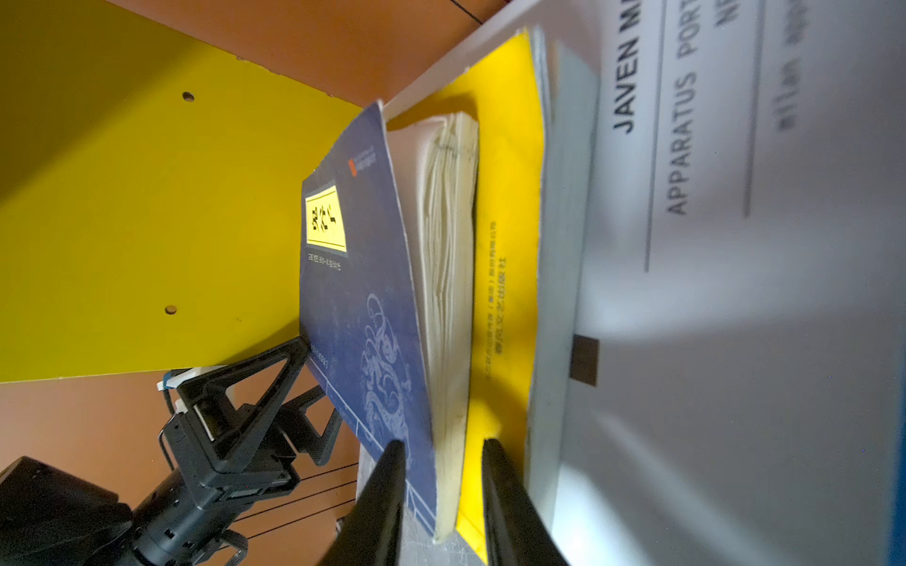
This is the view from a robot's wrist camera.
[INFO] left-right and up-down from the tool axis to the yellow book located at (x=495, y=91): Right by 1.7 cm / up by 9.0 cm
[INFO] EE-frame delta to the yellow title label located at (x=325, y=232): Left by 6.3 cm / up by 2.6 cm / forward by 10.9 cm
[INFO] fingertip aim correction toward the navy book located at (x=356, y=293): Left by 3.7 cm / up by 1.6 cm
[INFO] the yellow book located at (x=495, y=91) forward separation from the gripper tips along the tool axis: 4.1 cm
